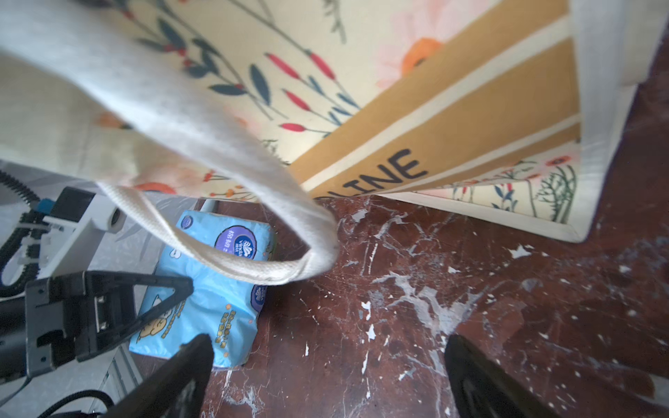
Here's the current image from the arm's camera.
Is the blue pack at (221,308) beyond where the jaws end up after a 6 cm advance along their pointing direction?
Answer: yes
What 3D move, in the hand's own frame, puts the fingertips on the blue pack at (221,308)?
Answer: The fingertips will meet the blue pack at (221,308) after a gripper-frame move of 10.5 cm to the left, 9.8 cm down and 10.5 cm forward.
